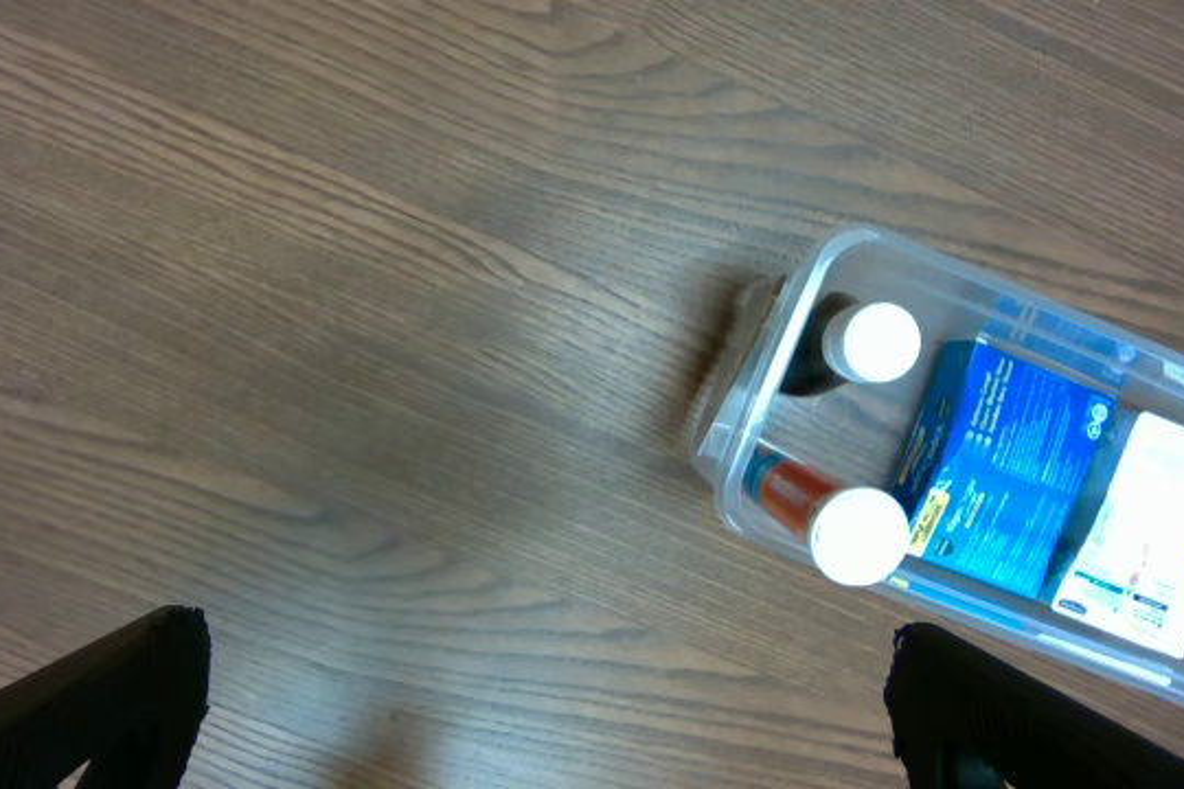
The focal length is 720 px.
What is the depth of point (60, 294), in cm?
35.1
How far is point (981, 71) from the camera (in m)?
0.37
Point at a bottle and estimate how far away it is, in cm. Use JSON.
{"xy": [858, 347], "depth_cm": 26.0}
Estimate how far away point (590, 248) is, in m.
0.37
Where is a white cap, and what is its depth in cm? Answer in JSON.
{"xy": [858, 538], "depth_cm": 24.0}
